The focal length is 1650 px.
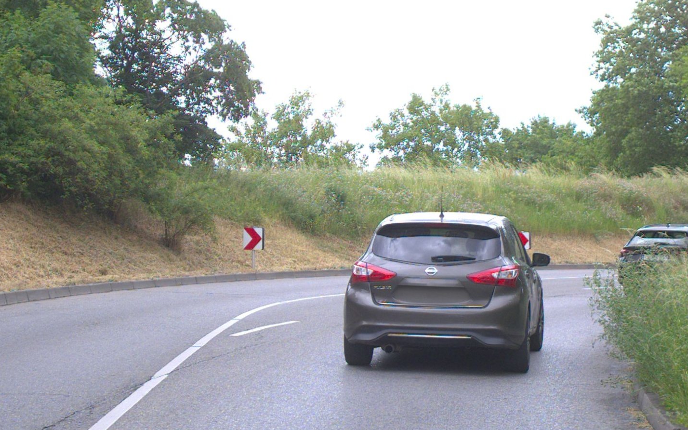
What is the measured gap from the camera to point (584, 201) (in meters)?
56.8

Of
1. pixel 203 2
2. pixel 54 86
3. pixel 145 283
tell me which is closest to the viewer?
pixel 145 283

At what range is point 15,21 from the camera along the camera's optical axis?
117 ft

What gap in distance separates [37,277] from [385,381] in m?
15.2

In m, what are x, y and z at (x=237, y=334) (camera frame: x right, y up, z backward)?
(-1.25, -1.38, -19.31)

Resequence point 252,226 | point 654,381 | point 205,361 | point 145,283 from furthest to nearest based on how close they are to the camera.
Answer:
1. point 252,226
2. point 145,283
3. point 205,361
4. point 654,381

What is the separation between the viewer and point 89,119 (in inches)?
1398

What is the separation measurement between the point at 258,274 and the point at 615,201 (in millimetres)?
25341

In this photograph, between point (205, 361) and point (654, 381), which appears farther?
point (205, 361)

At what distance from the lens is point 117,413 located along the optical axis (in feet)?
38.8

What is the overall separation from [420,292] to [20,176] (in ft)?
64.0

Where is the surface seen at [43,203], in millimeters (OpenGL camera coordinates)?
(-6183, 232, -33992)

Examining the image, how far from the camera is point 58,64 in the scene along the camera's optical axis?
115ft

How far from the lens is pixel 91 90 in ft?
114

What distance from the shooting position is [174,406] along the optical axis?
12.3m

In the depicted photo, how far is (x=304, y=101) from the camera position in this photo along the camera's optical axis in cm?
7470

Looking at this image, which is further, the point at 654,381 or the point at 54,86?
the point at 54,86

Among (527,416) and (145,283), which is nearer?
(527,416)

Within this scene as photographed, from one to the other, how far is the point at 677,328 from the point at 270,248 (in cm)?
2535

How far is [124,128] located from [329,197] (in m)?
13.0

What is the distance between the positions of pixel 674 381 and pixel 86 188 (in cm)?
2230

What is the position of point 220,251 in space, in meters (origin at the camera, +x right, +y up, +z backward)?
(-2.84, -0.85, -38.17)

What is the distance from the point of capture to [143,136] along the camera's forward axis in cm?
3670
